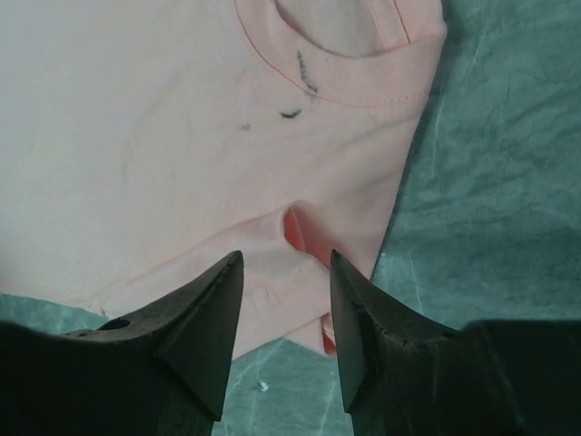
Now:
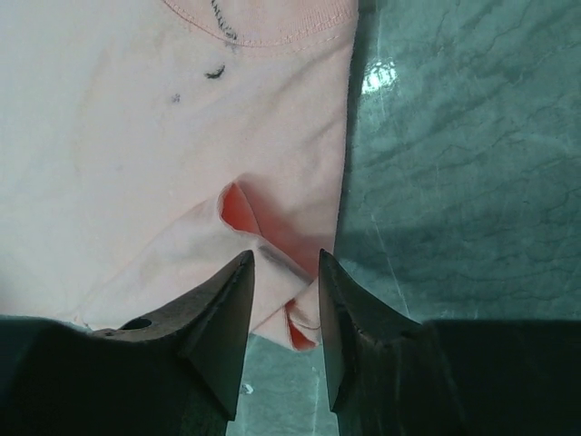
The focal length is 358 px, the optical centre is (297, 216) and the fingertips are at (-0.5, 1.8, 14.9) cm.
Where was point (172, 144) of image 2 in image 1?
[234, 165]
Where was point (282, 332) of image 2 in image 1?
[315, 339]
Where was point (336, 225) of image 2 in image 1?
[377, 255]
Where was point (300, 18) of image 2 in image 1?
[381, 90]
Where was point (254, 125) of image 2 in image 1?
[319, 164]
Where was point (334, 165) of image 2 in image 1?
[385, 208]
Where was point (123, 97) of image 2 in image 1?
[191, 116]
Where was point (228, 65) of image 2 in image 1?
[304, 111]
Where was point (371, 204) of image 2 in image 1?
[410, 242]
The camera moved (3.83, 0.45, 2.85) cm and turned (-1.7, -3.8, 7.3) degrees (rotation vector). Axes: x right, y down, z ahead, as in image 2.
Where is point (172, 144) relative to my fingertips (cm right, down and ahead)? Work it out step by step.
In image 1: (234, 165)
Lens distortion: small
Corrected for the turn = (234, 165) rotated by (1.7, 3.8, -7.3) degrees = (251, 162)
Shift in x = 251 − 172 = 79 px
Pixels from centre = 251 − 297 = -46 px
Depth = (focal length × move right − pixels from centre × move ahead) / shift = (358 × 3.83 − (-46) × 2.85) / 79 = (1371.14 − (-131.1)) / 79 = 1502.24 / 79 = 19.0 cm
Right of the camera = (x − centre x) × depth / focal length = (172 − 297) × 19.0 / 358 = -6.6 cm
Down from the camera = (y − centre y) × depth / focal length = (144 − 216) × 19.0 / 358 = -3.8 cm
From the fingertips = (right, down, depth) − fingertips = (-6.6, -3.8, 19.0) − (-0.5, 1.8, 14.9) = (-6.1, -5.6, 4.1) cm
Between the fingers? no
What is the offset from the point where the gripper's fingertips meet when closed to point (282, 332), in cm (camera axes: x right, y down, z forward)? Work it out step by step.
In image 1: (315, 339)
Lens distortion: small
Corrected for the turn = (315, 339) rotated by (1.7, 3.8, -7.3) degrees = (353, 323)
Shift in x = 353 − 282 = 71 px
Pixels from centre = 353 − 297 = 56 px
Depth = (focal length × move right − pixels from centre × move ahead) / shift = (358 × 3.83 − 56 × 2.85) / 71 = (1371.14 − 159.6) / 71 = 1211.54 / 71 = 17.1 cm
Right of the camera = (x − centre x) × depth / focal length = (282 − 297) × 17.1 / 358 = -0.7 cm
Down from the camera = (y − centre y) × depth / focal length = (332 − 216) × 17.1 / 358 = 5.5 cm
From the fingertips = (right, down, depth) − fingertips = (-0.7, 5.5, 17.1) − (-0.5, 1.8, 14.9) = (-0.2, 3.7, 2.2) cm
Between the fingers? no
